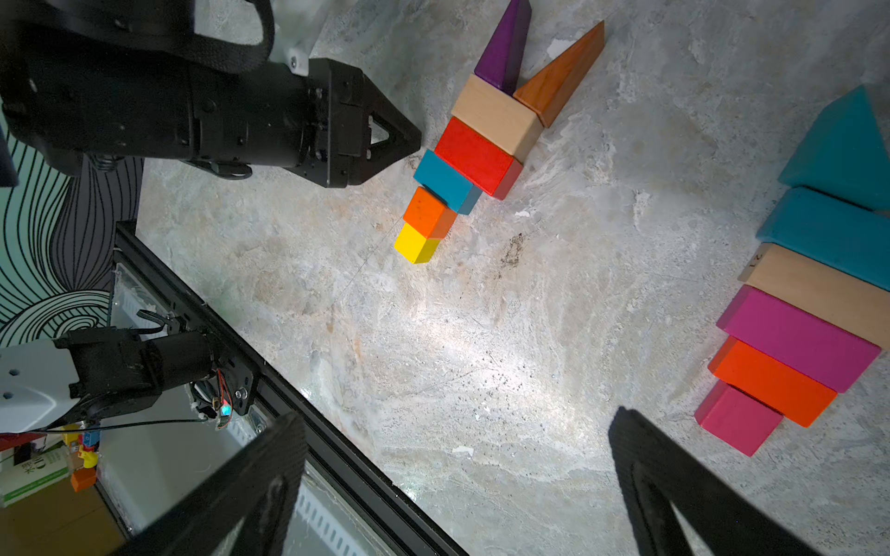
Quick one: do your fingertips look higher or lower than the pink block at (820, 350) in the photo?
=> In the photo, the fingertips appear lower than the pink block at (820, 350).
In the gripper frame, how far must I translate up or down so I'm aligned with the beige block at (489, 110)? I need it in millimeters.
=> 86 mm up relative to the gripper axis.
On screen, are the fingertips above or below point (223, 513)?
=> In the image, the fingertips are above point (223, 513).
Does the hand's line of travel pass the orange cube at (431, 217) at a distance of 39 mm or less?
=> yep
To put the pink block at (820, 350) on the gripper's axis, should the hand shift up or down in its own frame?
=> It's down in the gripper's frame.
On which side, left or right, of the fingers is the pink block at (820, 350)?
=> Easy: right.
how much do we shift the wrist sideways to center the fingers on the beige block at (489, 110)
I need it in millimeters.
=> That's 24 mm to the right.
